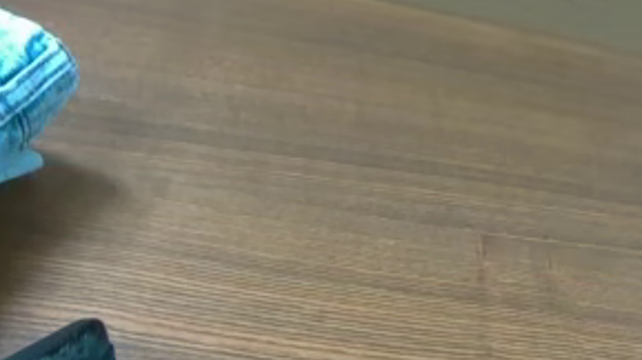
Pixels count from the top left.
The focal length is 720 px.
Q1. How far is pixel (198,356) from me, looking through this camera? Report lengths in centimeters. A rough figure will do. Leave out the unit.
A1. 30

Q2. Estimate the camera's range to pixel (549,50). Report lengths in centimeters. A rough figure will do. Leave out the unit.
A2. 58

Q3. Tell me: pixel (412,161) or pixel (614,336), which is nearer the camera?
A3. pixel (614,336)

Q4. Range to pixel (163,167)? Report lengths in centimeters. A rough figure will do. Leave out the unit.
A4. 39

Q5. Which of pixel (274,81) and pixel (403,12) is at the greater distance from the camera?
A5. pixel (403,12)

